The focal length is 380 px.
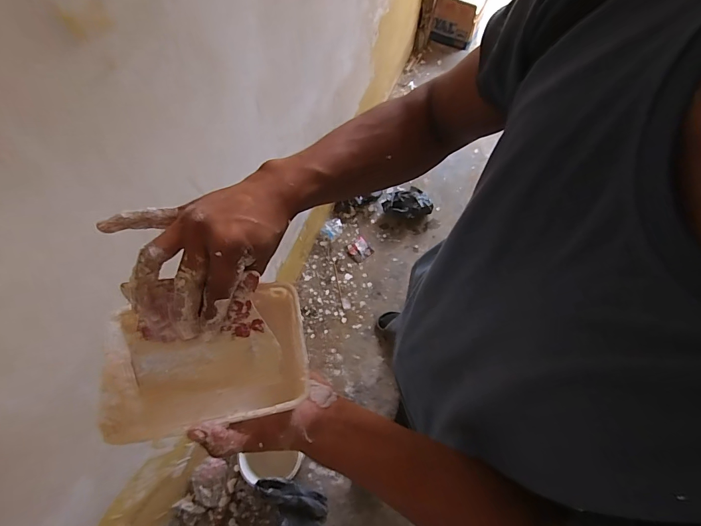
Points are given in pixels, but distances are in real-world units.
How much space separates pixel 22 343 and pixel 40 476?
268 millimetres

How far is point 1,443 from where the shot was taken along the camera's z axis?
18.34 inches

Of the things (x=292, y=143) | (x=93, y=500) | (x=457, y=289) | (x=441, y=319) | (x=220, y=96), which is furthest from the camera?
(x=292, y=143)

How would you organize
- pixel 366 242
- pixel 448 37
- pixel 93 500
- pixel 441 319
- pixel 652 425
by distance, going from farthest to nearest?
pixel 448 37 > pixel 366 242 > pixel 93 500 > pixel 441 319 > pixel 652 425

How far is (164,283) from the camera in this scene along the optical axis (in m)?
0.304

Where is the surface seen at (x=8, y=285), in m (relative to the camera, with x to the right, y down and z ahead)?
(-0.360, 0.024, 0.397)

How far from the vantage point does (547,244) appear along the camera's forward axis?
9.51 inches

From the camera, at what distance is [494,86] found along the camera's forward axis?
1.034 feet

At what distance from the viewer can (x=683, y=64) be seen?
0.561 feet

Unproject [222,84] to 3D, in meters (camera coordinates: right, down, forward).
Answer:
(-0.200, -0.280, 0.593)

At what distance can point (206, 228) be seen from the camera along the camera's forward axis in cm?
28.0

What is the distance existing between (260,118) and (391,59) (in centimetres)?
113.5

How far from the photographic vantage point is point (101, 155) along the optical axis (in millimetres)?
456

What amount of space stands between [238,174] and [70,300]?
1.258ft

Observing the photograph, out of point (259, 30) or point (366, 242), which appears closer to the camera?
point (259, 30)

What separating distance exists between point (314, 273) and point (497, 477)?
118.1cm

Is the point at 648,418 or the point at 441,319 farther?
the point at 441,319

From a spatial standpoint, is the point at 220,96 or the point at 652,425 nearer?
the point at 652,425

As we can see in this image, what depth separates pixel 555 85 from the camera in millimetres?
231

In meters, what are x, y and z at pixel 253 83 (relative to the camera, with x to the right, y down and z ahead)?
(-0.174, -0.322, 0.679)

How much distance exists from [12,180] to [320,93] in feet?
2.587

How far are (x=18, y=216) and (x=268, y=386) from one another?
310 mm

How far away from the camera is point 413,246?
153.1 cm
